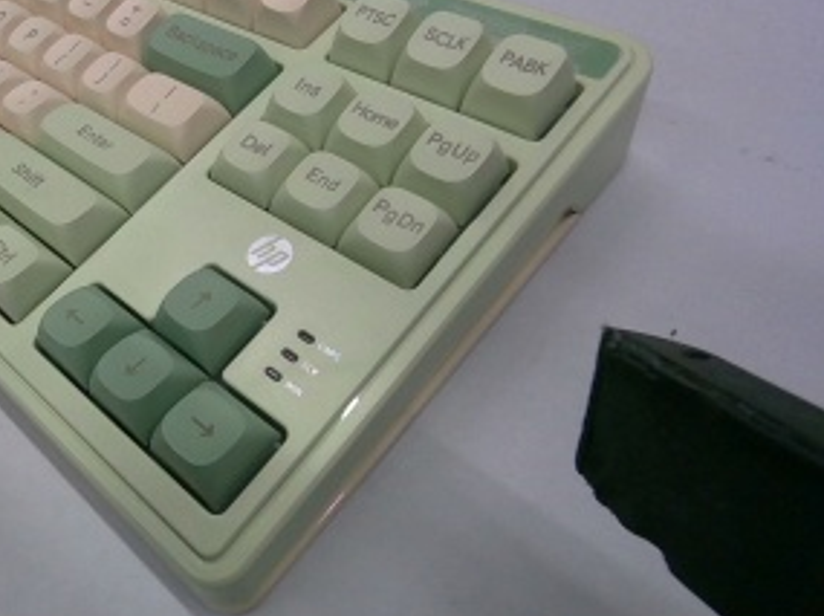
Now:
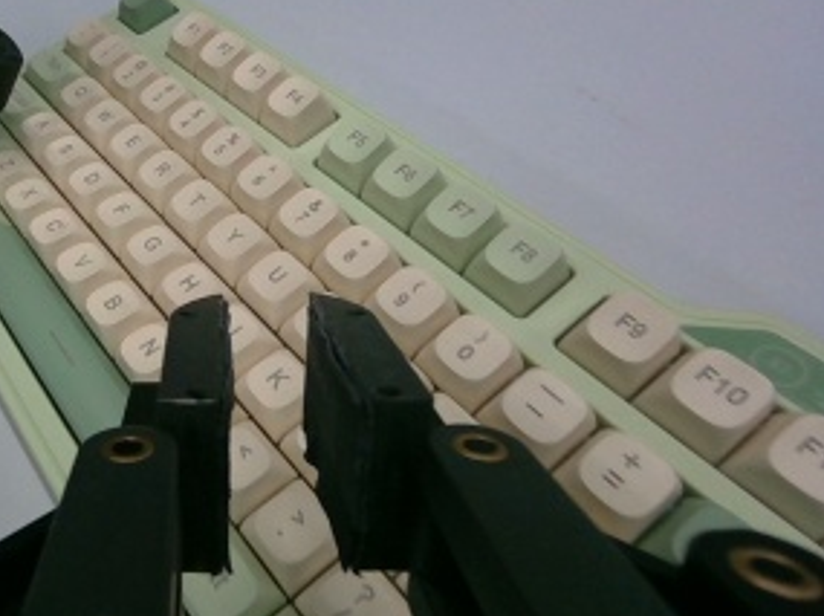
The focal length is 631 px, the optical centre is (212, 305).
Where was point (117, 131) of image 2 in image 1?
out of view
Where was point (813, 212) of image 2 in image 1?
out of view
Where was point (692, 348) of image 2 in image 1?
out of view
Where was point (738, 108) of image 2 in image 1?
out of view
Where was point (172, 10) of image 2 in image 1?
out of view
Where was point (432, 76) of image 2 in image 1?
out of view
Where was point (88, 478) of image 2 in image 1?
on the gripper
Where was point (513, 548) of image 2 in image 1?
on the gripper
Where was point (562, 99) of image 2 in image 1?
out of view
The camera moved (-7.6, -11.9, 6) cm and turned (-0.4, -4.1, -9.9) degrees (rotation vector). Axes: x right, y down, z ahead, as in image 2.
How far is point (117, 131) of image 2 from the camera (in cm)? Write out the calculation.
In image 1: out of view, so can't triangulate
Depth by eye ≈ 21.1 cm
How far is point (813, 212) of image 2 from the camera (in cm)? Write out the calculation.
In image 1: out of view, so can't triangulate
Depth by eye ≈ 18.4 cm
